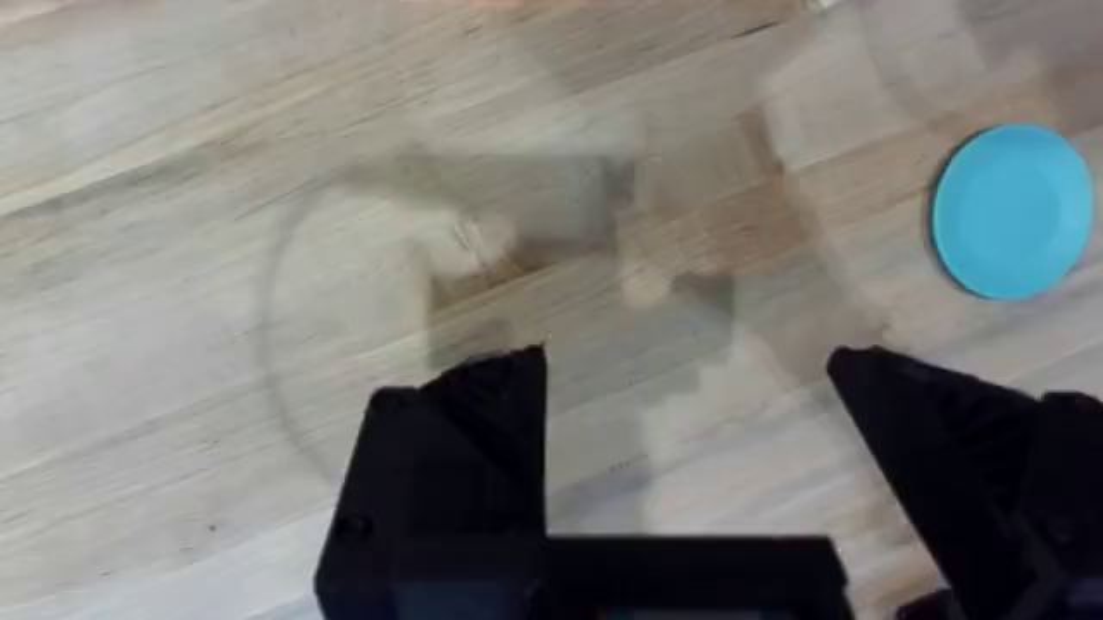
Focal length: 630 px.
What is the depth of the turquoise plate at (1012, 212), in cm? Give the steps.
True span: about 11.4 cm
Opposite edges: (1009, 124), (1009, 298)
Span in the image = 298 - 124 = 174 px
Depth = focal length * true span / span in the image = 630 * 11.4 / 174 = 41.3 cm
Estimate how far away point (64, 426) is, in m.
0.368
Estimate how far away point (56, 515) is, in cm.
37.3
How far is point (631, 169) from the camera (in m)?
0.388
